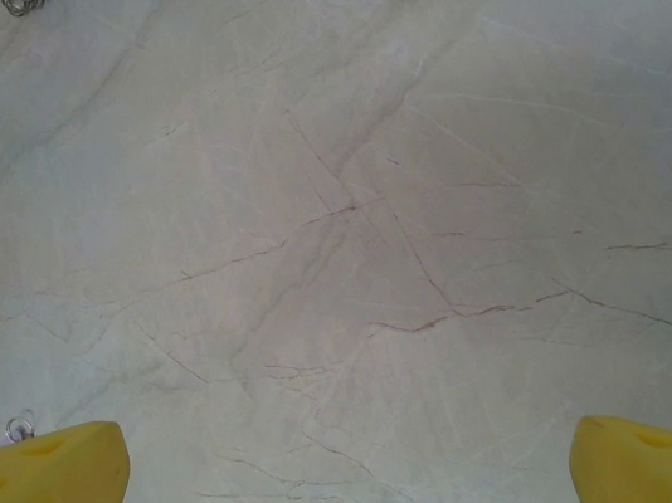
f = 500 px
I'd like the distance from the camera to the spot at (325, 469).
Approx. 18.3 centimetres.
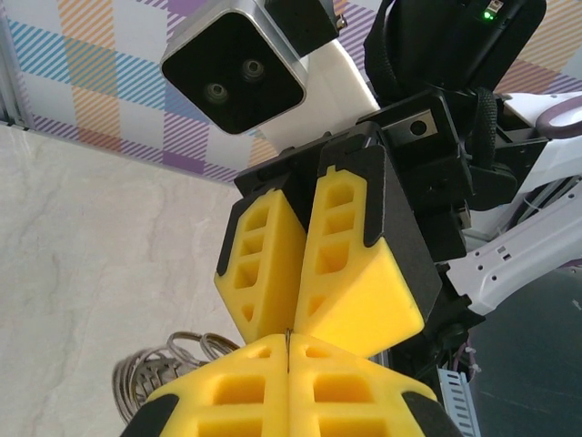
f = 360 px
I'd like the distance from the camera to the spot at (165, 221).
Approx. 58.2 centimetres.
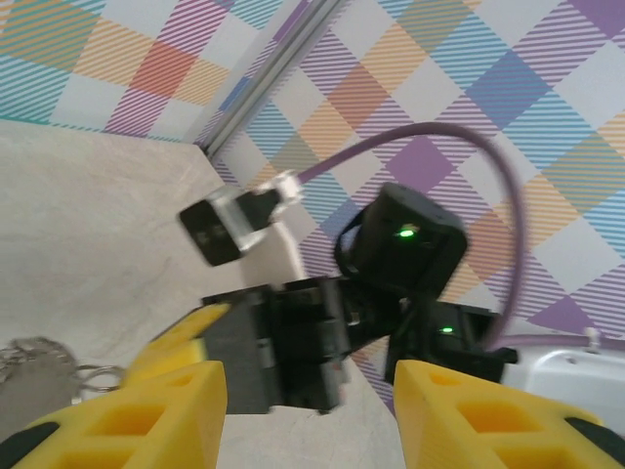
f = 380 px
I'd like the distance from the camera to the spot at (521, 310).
Approx. 62.5 centimetres.
